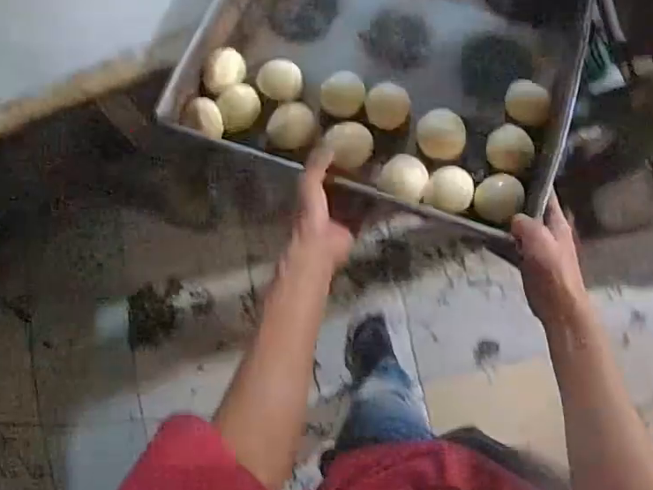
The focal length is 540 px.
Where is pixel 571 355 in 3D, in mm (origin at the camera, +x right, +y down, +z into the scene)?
(205, 99, 423)

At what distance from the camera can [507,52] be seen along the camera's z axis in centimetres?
58.4

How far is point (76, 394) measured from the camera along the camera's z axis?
157.2cm

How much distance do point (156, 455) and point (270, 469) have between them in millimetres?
154

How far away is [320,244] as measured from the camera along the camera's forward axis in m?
0.51

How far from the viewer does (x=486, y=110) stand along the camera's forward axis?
575 millimetres

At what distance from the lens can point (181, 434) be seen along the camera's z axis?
1.175 ft

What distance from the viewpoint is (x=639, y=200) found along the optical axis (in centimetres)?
135.5

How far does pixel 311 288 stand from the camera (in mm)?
501

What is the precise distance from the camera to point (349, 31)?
62.5 cm

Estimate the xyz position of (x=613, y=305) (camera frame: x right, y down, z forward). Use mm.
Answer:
(784, 185, 1346)

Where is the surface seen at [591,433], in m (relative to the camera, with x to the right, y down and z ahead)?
(0.211, 0.162, 0.391)

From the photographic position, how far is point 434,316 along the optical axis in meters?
1.43
